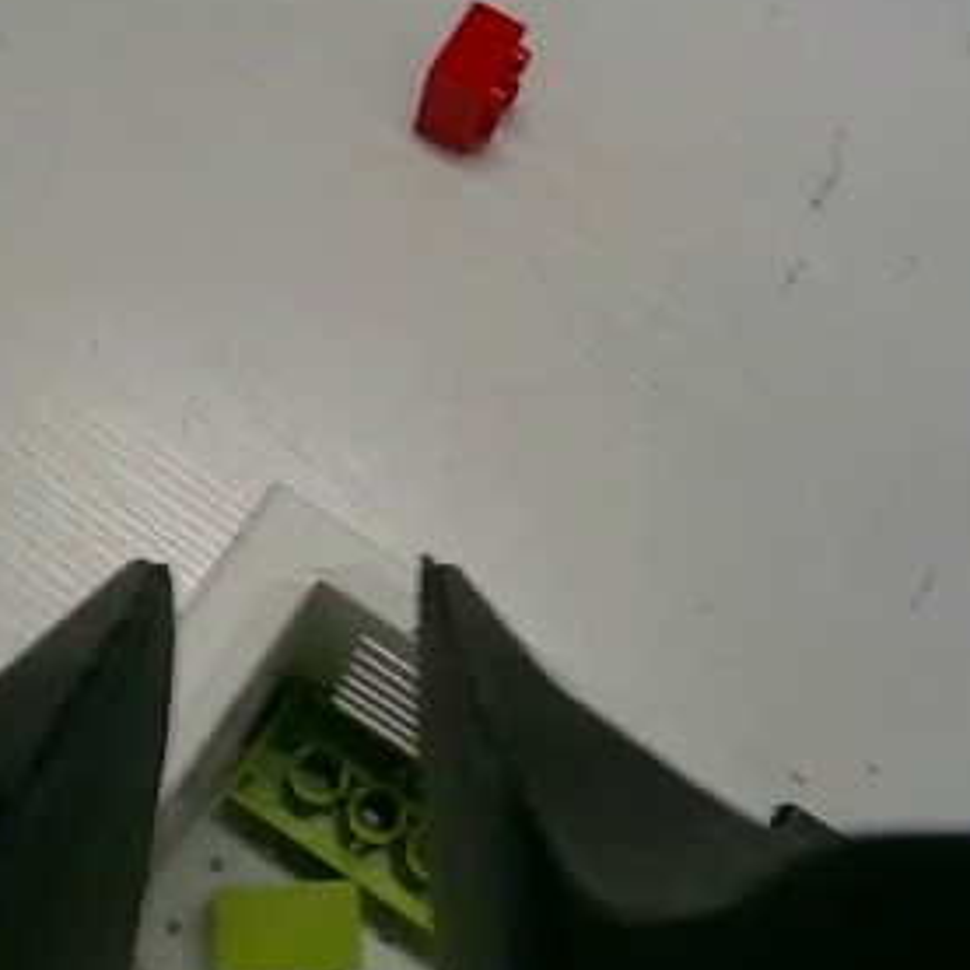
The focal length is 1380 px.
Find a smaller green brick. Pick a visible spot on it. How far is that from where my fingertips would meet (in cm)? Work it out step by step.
Where the fingertips would meet: at (293, 597), depth ≈ 14.9 cm
Smaller green brick: at (285, 933), depth ≈ 29.7 cm
Ahead = object depth - fingertip depth = 29.7 - 14.9 = 14.8 cm
Right of the fingertips ≈ -0.8 cm
Down from the fingertips ≈ 8.9 cm
Total distance = sqrt(ahead^2 + right^2 + down^2) = sqrt(14.8^2 + (-0.8)^2 + 8.9^2) = 17.3 cm
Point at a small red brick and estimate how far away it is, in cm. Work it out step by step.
Position in the image: (470, 75)
Edges: (439, 144), (511, 15)
Apparent size = sqrt((511 - 439)^2 + (144 - 15)^2) = 148 px
True size ≈ 4.4 cm
Depth = focal length * true size / apparent size = 1380 * 4.4 / 148 = 41.0 cm
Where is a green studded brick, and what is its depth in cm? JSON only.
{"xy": [344, 810], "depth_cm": 32.0}
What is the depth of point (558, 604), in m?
0.386
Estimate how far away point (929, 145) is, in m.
0.454
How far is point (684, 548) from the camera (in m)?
0.395
